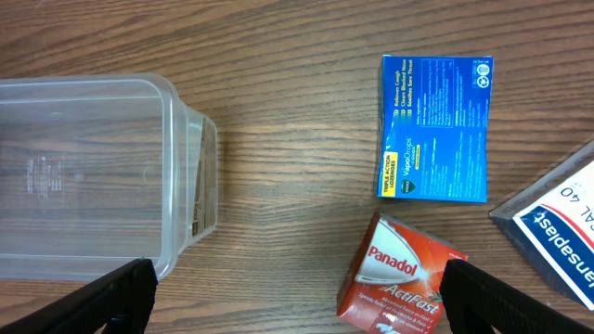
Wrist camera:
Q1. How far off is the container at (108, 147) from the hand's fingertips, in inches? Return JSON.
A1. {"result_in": 11.3}

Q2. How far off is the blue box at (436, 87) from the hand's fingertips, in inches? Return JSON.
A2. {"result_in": 7.8}

